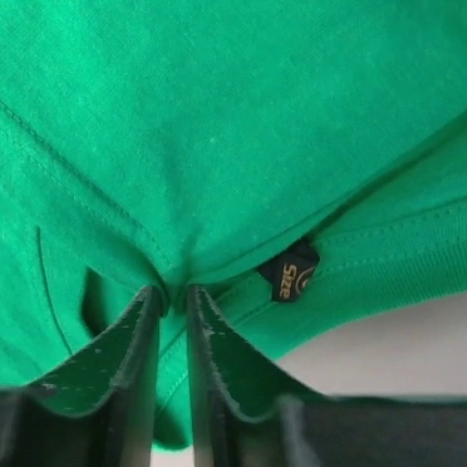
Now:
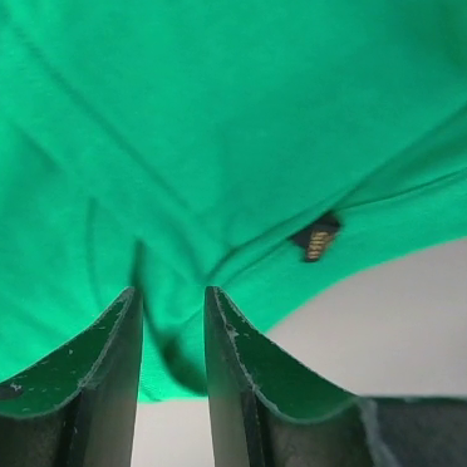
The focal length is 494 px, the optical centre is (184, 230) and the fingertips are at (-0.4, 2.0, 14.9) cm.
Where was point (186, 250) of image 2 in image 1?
[143, 276]
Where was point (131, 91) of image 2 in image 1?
[53, 91]
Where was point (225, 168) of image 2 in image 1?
[172, 182]
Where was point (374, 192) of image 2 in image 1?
[361, 218]
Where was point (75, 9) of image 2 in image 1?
out of view
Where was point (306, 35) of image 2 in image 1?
[251, 11]
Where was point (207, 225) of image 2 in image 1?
[162, 249]
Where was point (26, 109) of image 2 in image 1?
out of view
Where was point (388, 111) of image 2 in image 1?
[370, 109]
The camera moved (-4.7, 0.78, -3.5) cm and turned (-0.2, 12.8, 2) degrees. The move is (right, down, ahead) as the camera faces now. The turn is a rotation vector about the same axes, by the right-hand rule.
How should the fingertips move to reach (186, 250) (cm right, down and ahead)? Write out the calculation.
Match in image 1: (143, 276)
Lens distortion: small
Corrected for the turn = (143, 276) rotated by (0.2, -12.8, -2) degrees = (30, 280)
Parallax in x = 30 − 186 = -156 px
Pixels from centre = 30 − 184 = -154 px
Depth = (focal length × move right − pixels from centre × move ahead) ÷ parallax = (494 × (-4.7) − (-154) × (-3.5)) ÷ (-156) = (-2321.8 − 539) ÷ (-156) = -2860.8 ÷ (-156) = 18.3 cm
Right of the camera = (x − centre x) × depth ÷ focal length = (186 − 184) × 18.3 ÷ 494 = 0.1 cm
Down from the camera = (y − centre y) × depth ÷ focal length = (250 − 230) × 18.3 ÷ 494 = 0.7 cm
From the fingertips = (right, down, depth) − fingertips = (0.1, 0.7, 18.3) − (-0.4, 2.0, 14.9) = (0.5, -1.3, 3.4) cm
Would the fingertips close on that exact spot? no
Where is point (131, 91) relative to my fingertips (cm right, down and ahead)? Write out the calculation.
Match in image 1: (53, 91)
Lens distortion: small
Corrected for the turn = (53, 91) rotated by (0.2, -12.8, -2) degrees = (-81, 83)
Parallax in x = -81 − 131 = -212 px
Pixels from centre = -81 − 184 = -265 px
Depth = (focal length × move right − pixels from centre × move ahead) ÷ parallax = (494 × (-4.7) − (-265) × (-3.5)) ÷ (-212) = (-2321.8 − 927.5) ÷ (-212) = -3249.3 ÷ (-212) = 15.3 cm
Right of the camera = (x − centre x) × depth ÷ focal length = (131 − 184) × 15.3 ÷ 494 = -1.6 cm
Down from the camera = (y − centre y) × depth ÷ focal length = (91 − 230) × 15.3 ÷ 494 = -4.3 cm
From the fingertips = (right, down, depth) − fingertips = (-1.6, -4.3, 15.3) − (-0.4, 2.0, 14.9) = (-1.2, -6.3, 0.4) cm
Would the fingertips close on that exact spot? no
